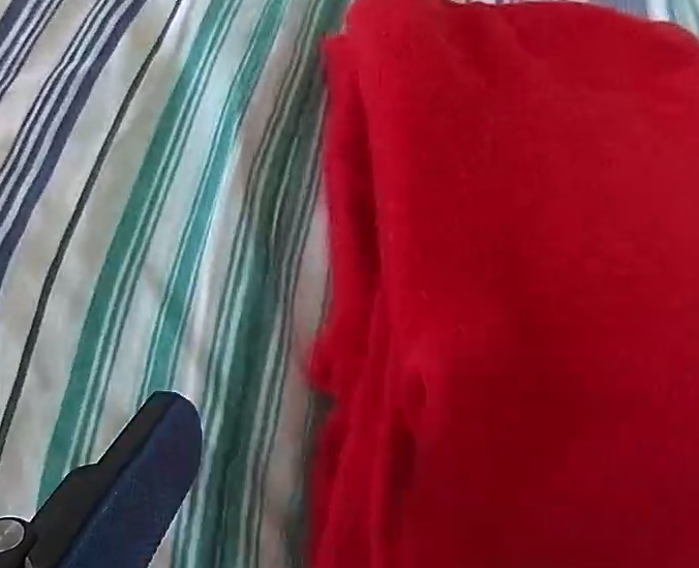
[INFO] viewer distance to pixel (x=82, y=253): 16.7 cm
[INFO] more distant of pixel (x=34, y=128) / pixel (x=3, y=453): pixel (x=34, y=128)
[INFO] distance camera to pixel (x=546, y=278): 17.4 cm
